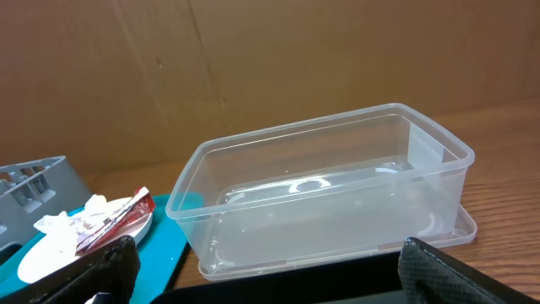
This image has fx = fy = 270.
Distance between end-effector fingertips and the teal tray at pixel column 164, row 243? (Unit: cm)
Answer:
35.5
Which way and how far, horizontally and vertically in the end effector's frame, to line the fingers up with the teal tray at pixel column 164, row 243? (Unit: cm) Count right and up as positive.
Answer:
(-15.3, -21.9)
